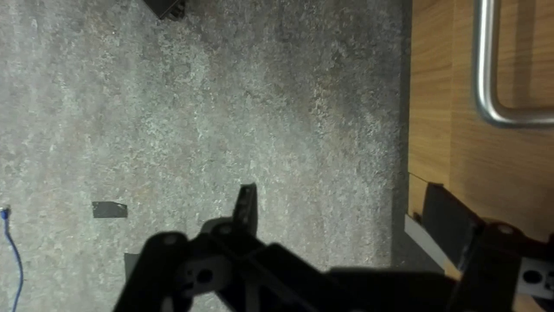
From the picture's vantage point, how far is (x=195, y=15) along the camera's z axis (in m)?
0.82

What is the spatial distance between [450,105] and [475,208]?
19.2cm

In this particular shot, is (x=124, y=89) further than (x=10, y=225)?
No

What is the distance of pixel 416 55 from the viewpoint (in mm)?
728

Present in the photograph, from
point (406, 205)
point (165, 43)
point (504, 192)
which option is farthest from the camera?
point (406, 205)

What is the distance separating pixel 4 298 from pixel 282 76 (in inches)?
41.57

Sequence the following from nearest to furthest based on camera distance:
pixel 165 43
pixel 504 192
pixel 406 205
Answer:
pixel 504 192, pixel 165 43, pixel 406 205

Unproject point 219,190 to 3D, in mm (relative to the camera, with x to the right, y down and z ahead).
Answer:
(-169, 92, 899)

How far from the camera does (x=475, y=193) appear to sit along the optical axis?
0.53 m

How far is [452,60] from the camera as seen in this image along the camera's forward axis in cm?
58.2

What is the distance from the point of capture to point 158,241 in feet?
0.35

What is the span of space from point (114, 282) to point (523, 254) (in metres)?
1.07

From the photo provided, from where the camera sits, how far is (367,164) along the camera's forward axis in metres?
0.89

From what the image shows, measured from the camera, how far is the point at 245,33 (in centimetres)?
82.9

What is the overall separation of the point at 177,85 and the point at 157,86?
2.07 inches

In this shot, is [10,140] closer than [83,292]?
Yes

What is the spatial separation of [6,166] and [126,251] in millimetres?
407

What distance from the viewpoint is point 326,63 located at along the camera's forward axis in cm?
84.4

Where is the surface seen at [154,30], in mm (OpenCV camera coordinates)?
(-325, -331, 828)

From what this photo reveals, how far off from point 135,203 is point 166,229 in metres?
0.11

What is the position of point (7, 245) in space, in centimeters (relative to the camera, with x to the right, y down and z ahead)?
(-79.2, 25.6, 92.9)

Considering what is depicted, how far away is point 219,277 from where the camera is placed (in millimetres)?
117
